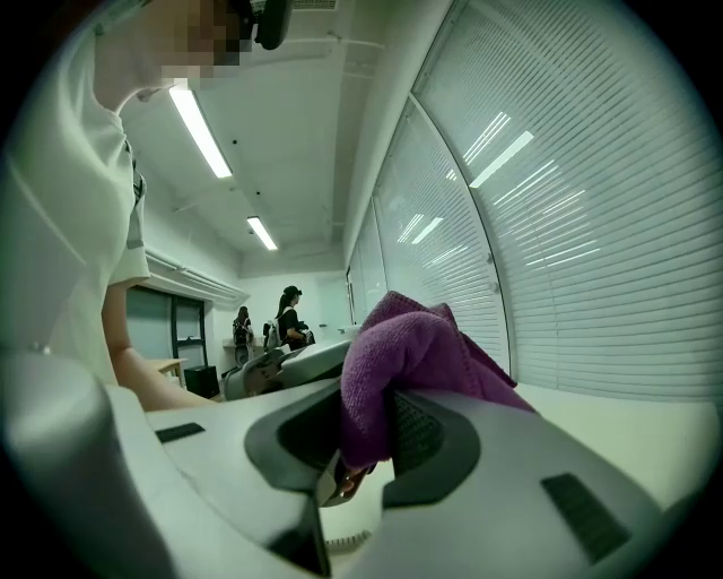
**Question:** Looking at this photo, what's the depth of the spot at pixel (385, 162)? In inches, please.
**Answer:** Close to 52.6 inches.

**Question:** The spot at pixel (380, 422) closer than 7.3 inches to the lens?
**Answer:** yes

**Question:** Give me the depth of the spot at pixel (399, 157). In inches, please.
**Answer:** Looks like 43.8 inches.

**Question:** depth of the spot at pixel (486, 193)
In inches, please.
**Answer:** Estimated at 19.8 inches.

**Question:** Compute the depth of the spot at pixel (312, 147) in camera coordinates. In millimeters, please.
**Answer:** The spot at pixel (312, 147) sits about 2052 millimeters away.

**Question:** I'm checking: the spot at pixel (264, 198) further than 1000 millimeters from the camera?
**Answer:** yes

